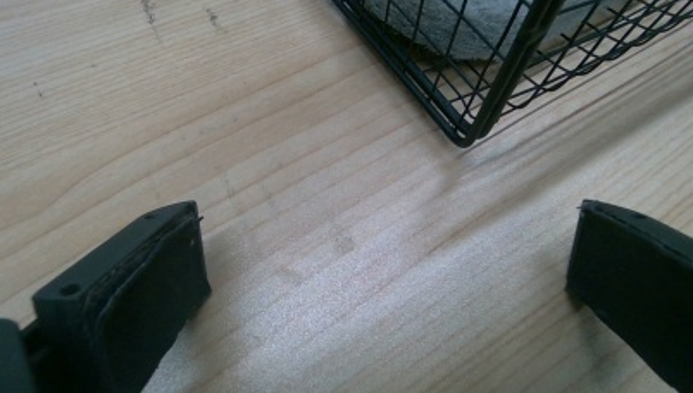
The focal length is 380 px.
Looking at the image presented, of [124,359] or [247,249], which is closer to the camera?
[124,359]

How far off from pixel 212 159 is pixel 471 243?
0.081m

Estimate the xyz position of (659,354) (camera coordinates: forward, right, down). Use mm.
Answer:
(69, 58, 29)

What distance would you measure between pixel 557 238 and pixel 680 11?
103 mm

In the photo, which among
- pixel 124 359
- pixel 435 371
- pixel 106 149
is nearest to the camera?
pixel 124 359

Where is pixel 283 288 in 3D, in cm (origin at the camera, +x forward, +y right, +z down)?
(9.9, -1.7, 2.4)

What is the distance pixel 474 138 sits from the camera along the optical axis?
0.107 metres

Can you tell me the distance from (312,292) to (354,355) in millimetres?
19

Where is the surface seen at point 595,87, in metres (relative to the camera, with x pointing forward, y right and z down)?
(0.129, 0.087, -0.038)

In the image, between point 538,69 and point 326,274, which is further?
point 538,69

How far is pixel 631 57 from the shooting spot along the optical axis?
0.442 feet

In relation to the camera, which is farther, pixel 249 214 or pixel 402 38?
pixel 402 38

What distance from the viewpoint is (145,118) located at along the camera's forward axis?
0.402ft

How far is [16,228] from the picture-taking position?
0.346 feet

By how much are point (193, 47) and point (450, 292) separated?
0.122m

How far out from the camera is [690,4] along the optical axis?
13.7 centimetres

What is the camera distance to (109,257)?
62 millimetres

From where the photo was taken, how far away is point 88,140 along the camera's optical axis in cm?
11.8

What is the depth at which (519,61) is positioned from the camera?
8.2 centimetres

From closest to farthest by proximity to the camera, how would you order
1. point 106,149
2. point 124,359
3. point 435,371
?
point 124,359
point 435,371
point 106,149

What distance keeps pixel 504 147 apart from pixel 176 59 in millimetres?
117

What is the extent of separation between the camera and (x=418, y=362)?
0.091 meters
